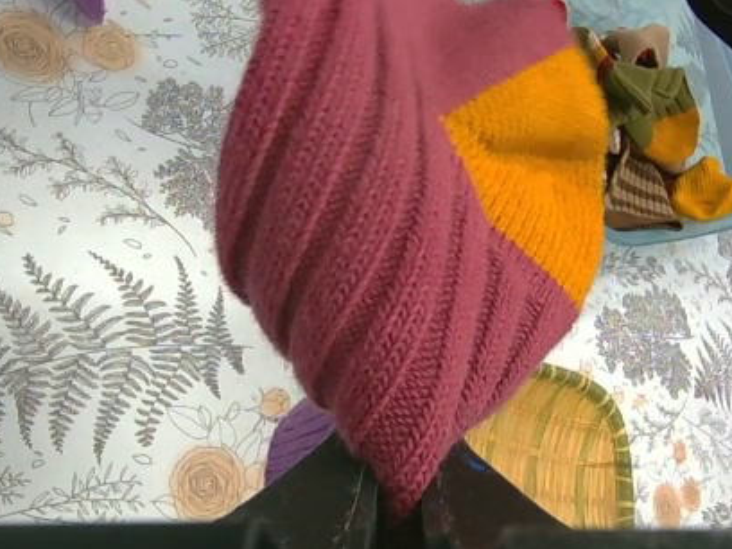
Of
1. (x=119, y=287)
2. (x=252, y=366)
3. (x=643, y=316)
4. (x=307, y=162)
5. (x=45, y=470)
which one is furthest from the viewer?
(x=643, y=316)

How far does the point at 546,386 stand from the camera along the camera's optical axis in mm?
480

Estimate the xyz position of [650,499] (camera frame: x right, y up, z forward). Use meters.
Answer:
(0.235, -0.186, 0.557)

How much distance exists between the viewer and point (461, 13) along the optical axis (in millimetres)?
119

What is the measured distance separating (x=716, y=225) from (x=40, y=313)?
20.60 inches

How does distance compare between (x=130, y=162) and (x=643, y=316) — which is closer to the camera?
(x=130, y=162)

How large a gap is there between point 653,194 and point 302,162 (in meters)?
0.547

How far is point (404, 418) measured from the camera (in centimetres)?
9.4

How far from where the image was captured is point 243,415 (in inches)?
14.78

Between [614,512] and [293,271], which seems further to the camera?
[614,512]

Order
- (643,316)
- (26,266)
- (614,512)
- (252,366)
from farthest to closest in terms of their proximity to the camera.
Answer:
(643,316) > (614,512) > (252,366) > (26,266)

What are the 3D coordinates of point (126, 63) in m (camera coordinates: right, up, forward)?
(-0.129, 0.113, 0.395)

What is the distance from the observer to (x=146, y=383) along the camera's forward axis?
35.1 centimetres

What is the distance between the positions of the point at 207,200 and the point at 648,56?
405 mm

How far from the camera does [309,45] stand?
9.6 cm

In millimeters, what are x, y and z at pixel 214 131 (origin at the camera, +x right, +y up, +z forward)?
(-86, 81, 415)

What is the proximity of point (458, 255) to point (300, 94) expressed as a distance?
0.030m

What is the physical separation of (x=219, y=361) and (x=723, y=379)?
53.1cm

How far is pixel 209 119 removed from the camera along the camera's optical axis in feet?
1.363

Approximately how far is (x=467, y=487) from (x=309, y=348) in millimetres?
29

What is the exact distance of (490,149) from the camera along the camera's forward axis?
0.378 feet

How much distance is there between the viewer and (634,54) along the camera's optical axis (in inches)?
22.99

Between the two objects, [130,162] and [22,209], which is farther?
[130,162]
